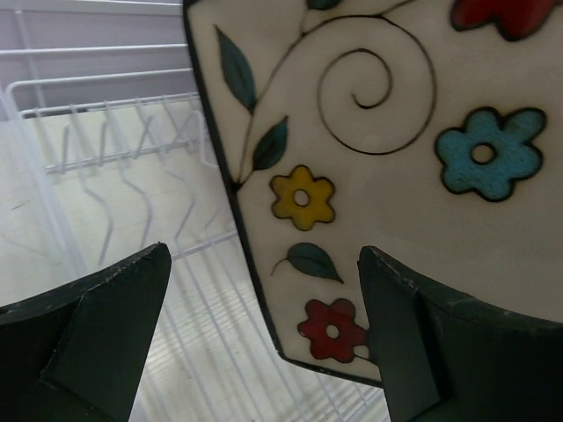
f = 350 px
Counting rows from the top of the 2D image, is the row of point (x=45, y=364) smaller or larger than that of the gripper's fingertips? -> larger
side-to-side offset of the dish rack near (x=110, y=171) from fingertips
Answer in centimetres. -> 14.5cm left
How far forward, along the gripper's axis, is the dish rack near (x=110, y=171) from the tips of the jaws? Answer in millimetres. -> 145mm
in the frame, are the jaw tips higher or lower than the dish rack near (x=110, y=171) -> lower
